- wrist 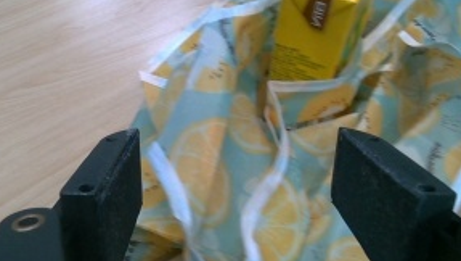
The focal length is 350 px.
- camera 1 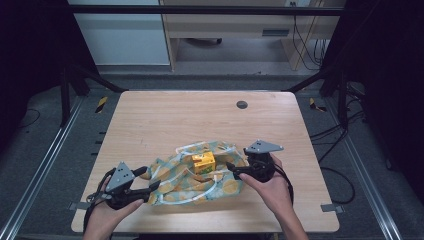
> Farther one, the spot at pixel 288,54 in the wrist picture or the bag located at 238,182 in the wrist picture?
The spot at pixel 288,54 in the wrist picture
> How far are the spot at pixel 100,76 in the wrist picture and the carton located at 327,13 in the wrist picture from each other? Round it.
~20 centimetres
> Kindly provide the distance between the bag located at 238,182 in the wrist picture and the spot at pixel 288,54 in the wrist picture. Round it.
~9 centimetres
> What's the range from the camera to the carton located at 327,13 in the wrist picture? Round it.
~19 centimetres
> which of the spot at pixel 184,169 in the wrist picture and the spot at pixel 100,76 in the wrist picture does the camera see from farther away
The spot at pixel 100,76 in the wrist picture
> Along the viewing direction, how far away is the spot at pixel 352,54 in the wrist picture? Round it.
~22 centimetres
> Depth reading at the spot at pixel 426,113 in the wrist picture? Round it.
~22 centimetres
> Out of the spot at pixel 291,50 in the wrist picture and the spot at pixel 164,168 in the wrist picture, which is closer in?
The spot at pixel 164,168 in the wrist picture
